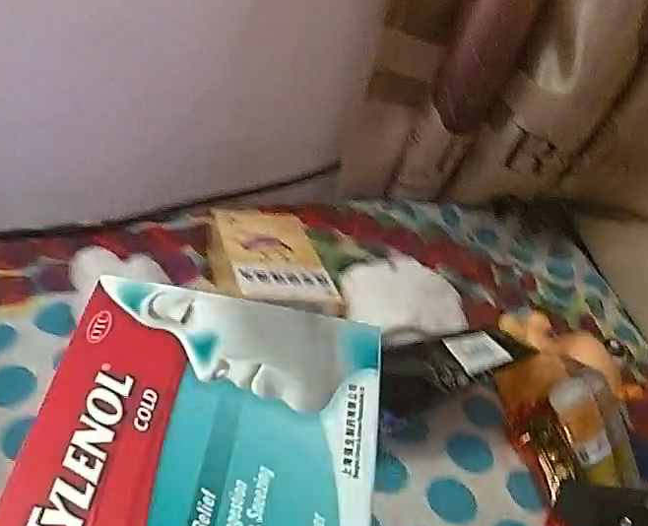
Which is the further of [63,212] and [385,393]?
[63,212]

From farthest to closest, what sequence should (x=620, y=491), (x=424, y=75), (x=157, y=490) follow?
(x=424, y=75) → (x=620, y=491) → (x=157, y=490)

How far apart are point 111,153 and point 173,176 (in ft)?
0.150

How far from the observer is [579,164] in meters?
0.476

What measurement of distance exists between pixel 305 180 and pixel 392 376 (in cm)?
21.5

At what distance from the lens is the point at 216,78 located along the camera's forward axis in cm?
37.0

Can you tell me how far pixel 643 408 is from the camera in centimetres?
33.8

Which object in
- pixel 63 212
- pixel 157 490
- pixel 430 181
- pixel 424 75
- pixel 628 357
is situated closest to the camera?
pixel 157 490

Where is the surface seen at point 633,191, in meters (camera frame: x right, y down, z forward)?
(0.279, -0.076, 0.489)

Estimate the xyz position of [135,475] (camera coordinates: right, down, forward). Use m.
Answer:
(-0.033, 0.038, 0.100)

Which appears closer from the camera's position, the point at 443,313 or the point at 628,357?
the point at 443,313

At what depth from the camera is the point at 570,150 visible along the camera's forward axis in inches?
17.89

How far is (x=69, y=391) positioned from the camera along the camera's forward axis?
0.110 meters

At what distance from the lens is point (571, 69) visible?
1.310 ft

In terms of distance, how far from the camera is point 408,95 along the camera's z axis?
43.8cm

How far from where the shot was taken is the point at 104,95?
1.106 feet

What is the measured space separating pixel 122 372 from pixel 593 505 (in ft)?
0.659

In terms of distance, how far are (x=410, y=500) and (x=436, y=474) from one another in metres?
0.022

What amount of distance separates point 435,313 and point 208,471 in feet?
0.663

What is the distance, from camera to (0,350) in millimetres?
241

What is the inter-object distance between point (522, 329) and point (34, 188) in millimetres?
289

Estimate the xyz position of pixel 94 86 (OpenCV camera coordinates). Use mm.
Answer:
(-128, -110, 331)

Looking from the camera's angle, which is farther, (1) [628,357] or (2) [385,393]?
(1) [628,357]
